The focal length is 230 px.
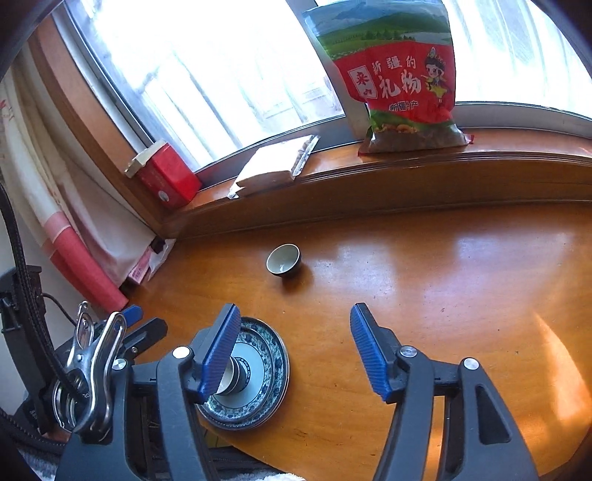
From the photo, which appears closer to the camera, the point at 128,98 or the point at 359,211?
the point at 359,211

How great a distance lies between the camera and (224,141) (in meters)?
0.64

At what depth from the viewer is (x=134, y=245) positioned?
0.68 metres

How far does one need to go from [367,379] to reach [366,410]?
3.9 cm

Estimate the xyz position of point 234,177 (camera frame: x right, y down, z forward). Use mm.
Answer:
(-164, -182, 563)

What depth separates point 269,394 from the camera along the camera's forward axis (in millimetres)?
237

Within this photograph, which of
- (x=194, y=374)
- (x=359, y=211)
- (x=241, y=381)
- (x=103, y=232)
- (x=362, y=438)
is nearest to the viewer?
(x=194, y=374)

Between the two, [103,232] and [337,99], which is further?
[103,232]

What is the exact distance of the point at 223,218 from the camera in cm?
54.0

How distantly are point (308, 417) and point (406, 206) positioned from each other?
1.151 ft

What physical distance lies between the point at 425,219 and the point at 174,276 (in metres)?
0.62

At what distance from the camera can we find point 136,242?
684 mm

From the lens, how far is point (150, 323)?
0.497 ft

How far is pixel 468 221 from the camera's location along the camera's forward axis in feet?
0.93

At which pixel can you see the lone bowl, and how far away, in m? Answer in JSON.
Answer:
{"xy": [284, 260], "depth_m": 0.397}

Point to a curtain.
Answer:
(85,274)

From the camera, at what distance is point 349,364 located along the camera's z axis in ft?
0.81

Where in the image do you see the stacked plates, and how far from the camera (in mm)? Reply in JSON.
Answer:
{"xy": [274, 355], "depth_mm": 276}

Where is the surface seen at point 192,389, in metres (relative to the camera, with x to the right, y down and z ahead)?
(-0.035, 0.048, 0.060)

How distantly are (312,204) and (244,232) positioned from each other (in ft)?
0.67
